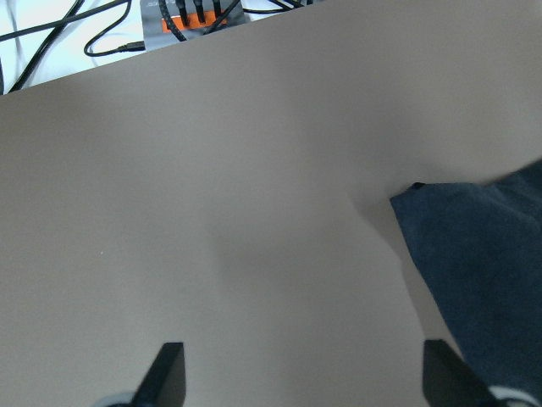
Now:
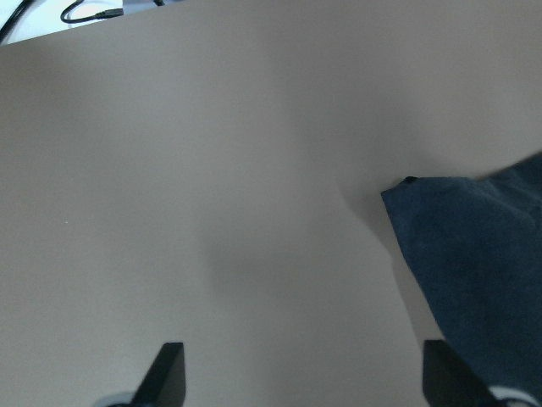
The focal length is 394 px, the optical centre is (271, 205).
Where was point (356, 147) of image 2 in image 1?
[365, 155]
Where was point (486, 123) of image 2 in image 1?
[491, 129]
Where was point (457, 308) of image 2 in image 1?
[465, 308]
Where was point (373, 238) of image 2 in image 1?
[382, 243]
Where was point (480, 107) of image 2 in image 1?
[485, 114]
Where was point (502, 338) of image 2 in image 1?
[509, 337]
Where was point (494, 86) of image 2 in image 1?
[498, 94]
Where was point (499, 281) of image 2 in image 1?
[505, 282]
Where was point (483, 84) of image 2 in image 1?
[488, 91]
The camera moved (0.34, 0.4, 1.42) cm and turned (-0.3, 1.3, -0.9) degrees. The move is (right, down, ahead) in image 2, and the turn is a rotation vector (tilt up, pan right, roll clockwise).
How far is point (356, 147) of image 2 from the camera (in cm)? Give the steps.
Same point in image 1: (365, 155)
Lens distortion: small
Corrected for the turn = (365, 155) rotated by (0.3, -1.3, 0.9) degrees = (356, 155)
Shift in y = 155 - 147 = 8 px, too small to triangulate
Depth by eye ≈ 30.2 cm
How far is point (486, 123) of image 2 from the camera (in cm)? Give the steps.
Same point in image 1: (491, 129)
Lens distortion: small
Corrected for the turn = (491, 129) rotated by (0.3, -1.3, 0.9) degrees = (481, 131)
Shift in y = 131 - 123 = 8 px, too small to triangulate
Depth by eye ≈ 31.0 cm
